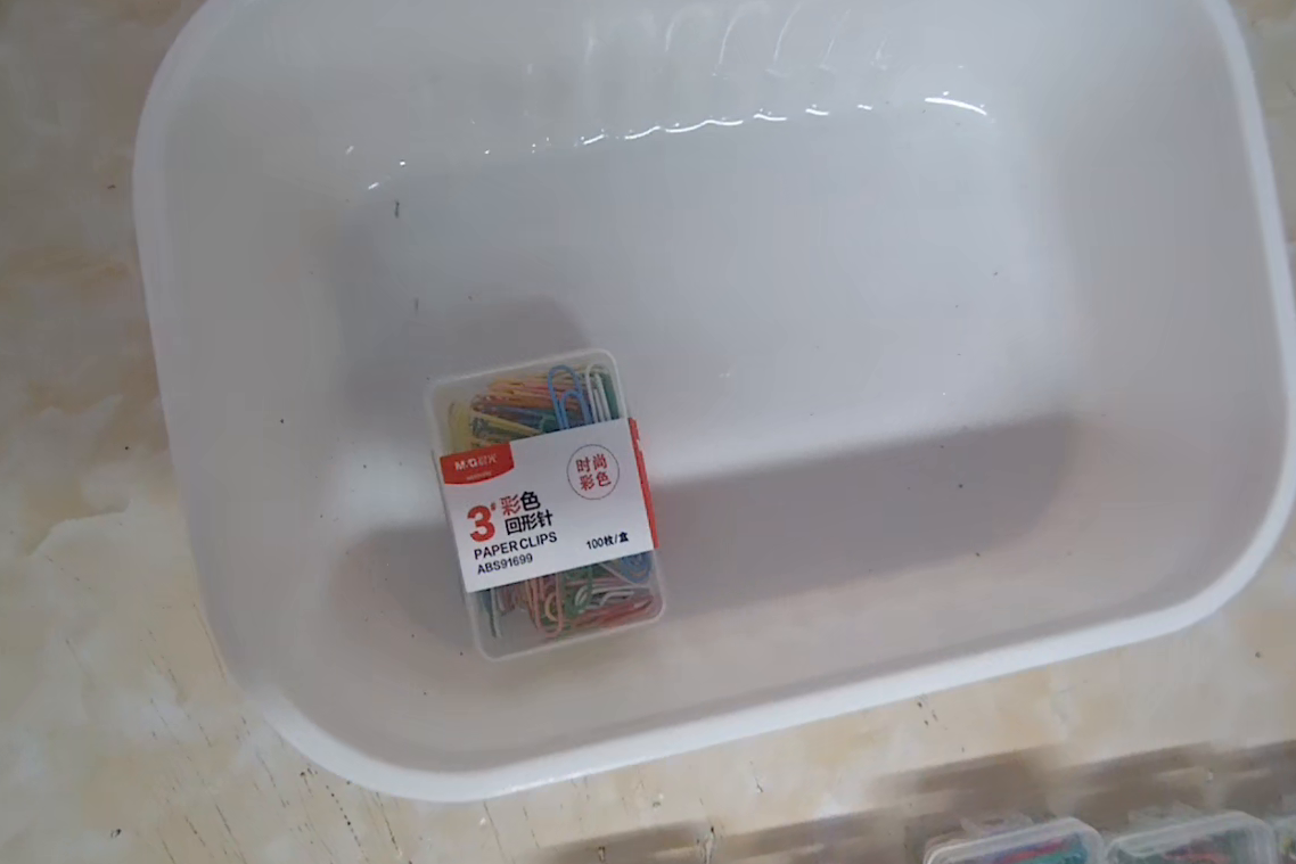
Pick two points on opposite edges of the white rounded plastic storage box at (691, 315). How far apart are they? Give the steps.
Real size ≈ 24.1 cm
Opposite edges: (164, 409), (1277, 211)
Apparent size = sqrt((1277 - 164)^2 + (409 - 211)^2) = 1130 px
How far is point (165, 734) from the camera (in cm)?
20.2
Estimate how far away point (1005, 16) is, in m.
0.21
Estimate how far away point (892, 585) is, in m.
0.23
